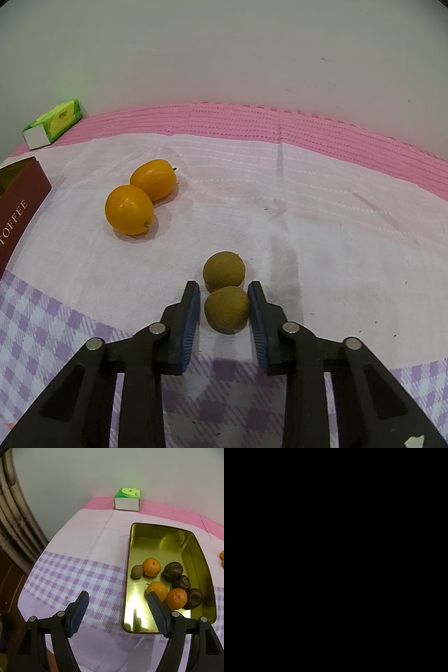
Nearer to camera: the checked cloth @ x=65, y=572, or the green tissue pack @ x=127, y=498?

the checked cloth

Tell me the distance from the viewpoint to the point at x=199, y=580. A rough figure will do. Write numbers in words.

eighteen centimetres

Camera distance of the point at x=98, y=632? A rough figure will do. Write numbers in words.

fifteen centimetres

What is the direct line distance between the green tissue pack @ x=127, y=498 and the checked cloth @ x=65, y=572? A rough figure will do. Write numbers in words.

thirty-two centimetres

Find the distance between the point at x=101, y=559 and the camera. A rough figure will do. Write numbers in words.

twenty-four centimetres

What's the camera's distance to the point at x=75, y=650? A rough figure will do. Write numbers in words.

thirteen centimetres

